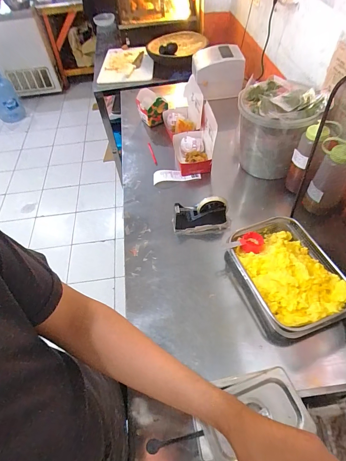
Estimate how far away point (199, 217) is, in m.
0.794
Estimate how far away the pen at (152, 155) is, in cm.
109.8
